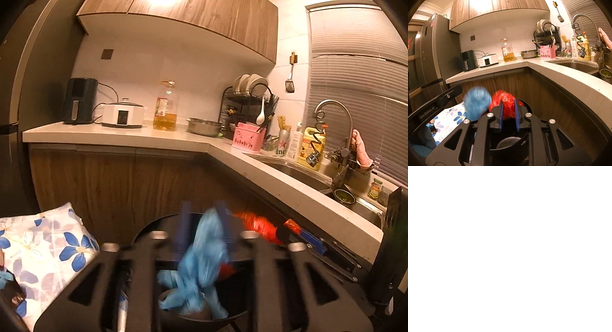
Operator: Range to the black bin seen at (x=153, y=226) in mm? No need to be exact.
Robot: 257 millimeters
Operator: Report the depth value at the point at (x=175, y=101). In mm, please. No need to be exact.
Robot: 964 millimeters
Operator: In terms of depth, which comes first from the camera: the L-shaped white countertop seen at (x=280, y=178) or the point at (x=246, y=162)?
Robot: the L-shaped white countertop seen at (x=280, y=178)
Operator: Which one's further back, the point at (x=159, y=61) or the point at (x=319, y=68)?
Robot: the point at (x=159, y=61)
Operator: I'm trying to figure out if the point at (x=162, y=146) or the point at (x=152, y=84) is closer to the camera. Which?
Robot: the point at (x=162, y=146)
